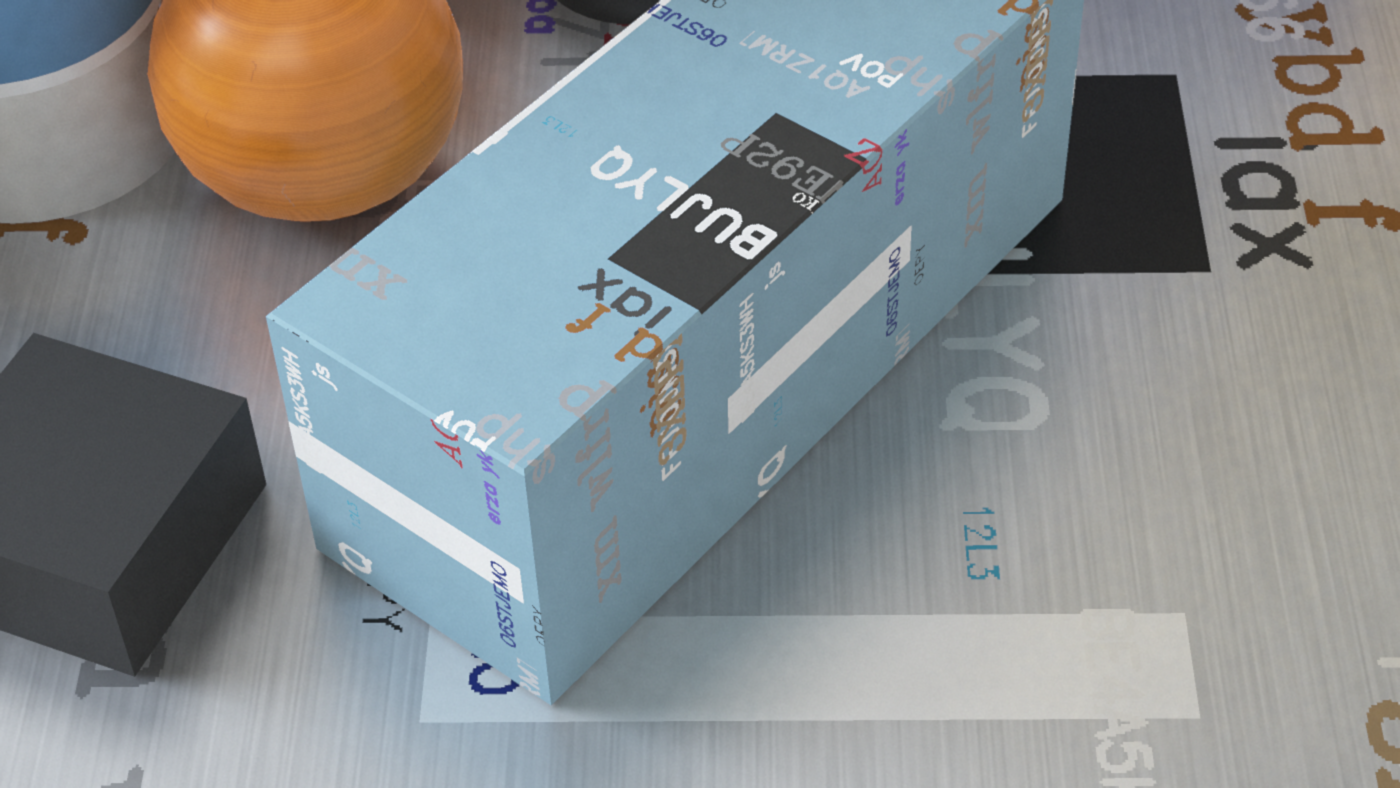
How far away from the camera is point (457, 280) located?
50.1 centimetres

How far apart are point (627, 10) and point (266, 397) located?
15.3 centimetres

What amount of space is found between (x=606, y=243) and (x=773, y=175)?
0.127ft

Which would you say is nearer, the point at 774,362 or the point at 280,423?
the point at 774,362

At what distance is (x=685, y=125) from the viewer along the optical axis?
530 millimetres

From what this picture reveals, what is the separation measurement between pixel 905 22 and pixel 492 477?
0.148 metres

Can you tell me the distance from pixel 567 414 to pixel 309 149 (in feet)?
0.438

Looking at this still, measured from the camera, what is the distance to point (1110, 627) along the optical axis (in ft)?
1.743

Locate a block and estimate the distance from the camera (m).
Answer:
[113, 497], 0.525 m

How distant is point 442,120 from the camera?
598 millimetres

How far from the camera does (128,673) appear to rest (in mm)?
529

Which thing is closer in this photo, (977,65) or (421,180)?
(977,65)

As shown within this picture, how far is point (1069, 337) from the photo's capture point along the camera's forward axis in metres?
0.588

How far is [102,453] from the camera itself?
53.3 centimetres

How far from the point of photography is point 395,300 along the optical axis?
49.8cm

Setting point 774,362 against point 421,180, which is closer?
point 774,362

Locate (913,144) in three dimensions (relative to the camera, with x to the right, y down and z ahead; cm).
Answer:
(4.5, -5.2, 53.5)

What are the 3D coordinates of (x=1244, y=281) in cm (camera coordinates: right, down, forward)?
(12.8, -2.6, 59.9)
